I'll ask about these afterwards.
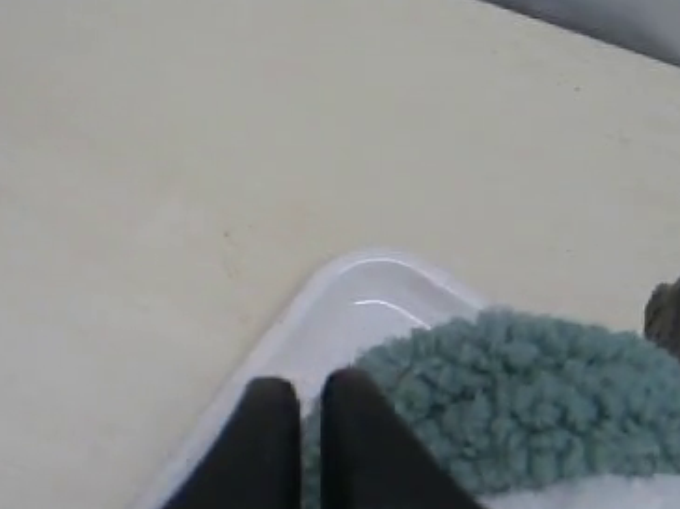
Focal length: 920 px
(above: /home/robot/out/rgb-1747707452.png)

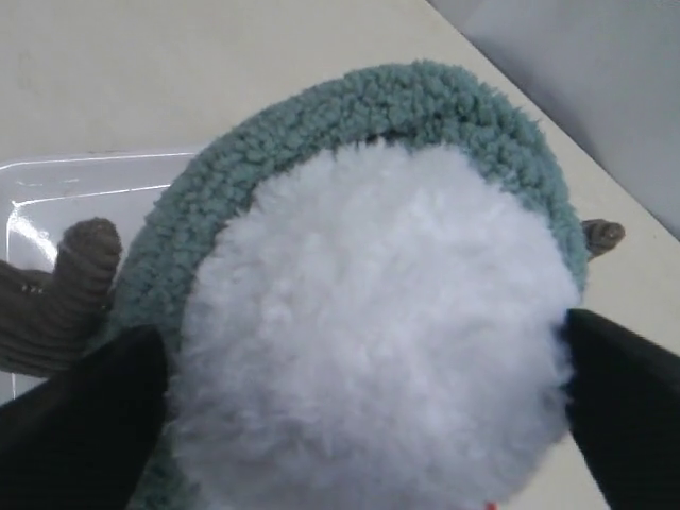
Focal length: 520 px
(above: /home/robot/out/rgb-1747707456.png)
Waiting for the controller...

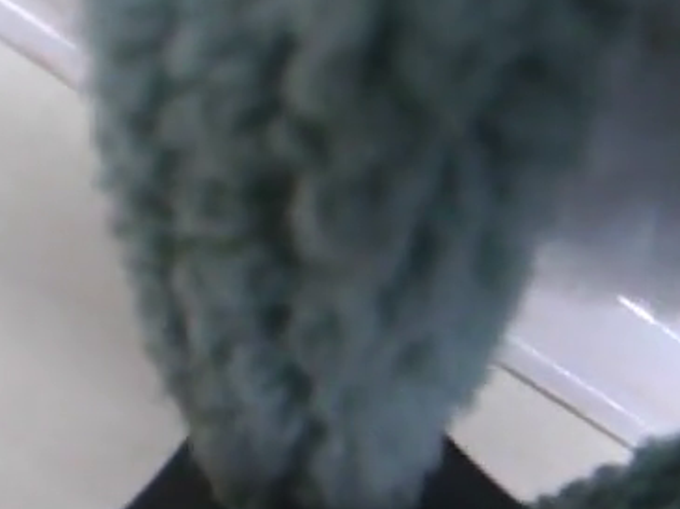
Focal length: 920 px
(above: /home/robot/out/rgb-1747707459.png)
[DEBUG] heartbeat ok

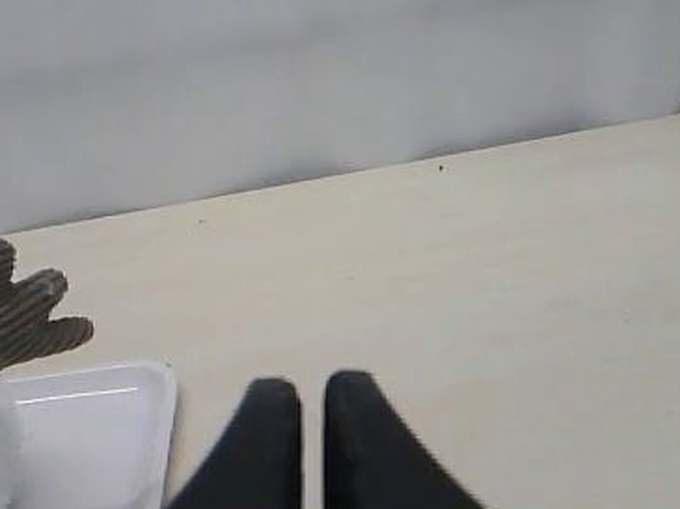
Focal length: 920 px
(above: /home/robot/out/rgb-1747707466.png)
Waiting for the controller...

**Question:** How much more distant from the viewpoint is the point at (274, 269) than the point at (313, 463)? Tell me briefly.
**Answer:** Looks like 0.169 meters.

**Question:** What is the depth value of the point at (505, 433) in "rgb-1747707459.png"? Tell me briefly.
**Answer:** I'd estimate 0.172 meters.

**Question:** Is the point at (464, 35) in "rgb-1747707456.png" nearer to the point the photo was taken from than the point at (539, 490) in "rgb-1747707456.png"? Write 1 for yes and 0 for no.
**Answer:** 0

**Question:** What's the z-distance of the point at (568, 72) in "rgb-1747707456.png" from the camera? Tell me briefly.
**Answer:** About 0.347 meters.

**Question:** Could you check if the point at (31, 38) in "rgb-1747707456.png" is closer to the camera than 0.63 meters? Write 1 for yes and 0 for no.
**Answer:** 1

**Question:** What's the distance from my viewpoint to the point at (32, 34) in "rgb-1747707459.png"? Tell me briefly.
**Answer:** Looks like 0.135 meters.

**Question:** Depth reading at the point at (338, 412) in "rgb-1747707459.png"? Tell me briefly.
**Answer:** Its depth is about 0.075 meters.

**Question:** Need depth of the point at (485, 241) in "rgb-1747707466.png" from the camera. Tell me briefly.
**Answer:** Depth: 0.601 meters.

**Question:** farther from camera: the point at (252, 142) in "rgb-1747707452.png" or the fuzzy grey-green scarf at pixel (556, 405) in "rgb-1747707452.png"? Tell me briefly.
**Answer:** The point at (252, 142) in "rgb-1747707452.png", by depth.

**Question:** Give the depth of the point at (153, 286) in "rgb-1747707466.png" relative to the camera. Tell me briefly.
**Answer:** About 0.603 meters.

